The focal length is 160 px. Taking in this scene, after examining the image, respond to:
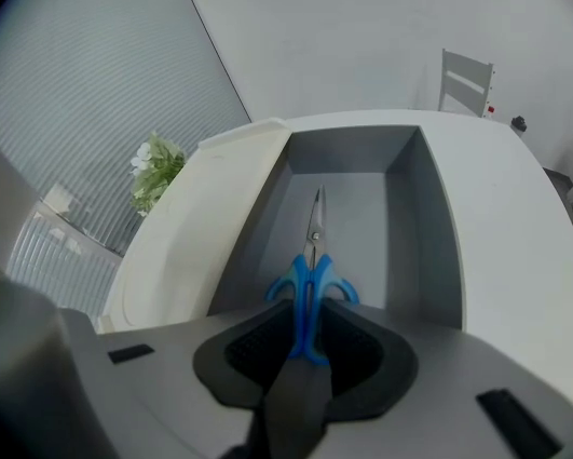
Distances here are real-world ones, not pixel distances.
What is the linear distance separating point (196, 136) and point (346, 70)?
902 mm

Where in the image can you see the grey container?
(422, 238)

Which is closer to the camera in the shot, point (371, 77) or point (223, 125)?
point (371, 77)

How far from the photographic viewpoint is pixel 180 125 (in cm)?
63.3

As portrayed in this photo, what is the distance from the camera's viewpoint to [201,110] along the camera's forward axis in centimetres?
71.1

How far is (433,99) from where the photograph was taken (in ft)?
1.894

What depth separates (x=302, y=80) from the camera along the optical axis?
764 millimetres

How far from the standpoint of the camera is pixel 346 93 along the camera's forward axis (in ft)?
2.506

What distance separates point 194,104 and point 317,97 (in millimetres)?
722

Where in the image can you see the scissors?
(313, 275)

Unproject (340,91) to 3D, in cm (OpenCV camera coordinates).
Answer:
(30.8, -83.7, 76.4)

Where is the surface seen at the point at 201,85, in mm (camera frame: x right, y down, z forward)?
(-481, -756, 655)

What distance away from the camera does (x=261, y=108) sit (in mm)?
1004

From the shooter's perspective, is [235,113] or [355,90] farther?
[235,113]

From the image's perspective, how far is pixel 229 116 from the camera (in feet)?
2.965

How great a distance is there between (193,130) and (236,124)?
0.381 meters

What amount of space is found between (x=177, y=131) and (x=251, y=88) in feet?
1.982

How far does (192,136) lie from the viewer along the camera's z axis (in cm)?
71.1
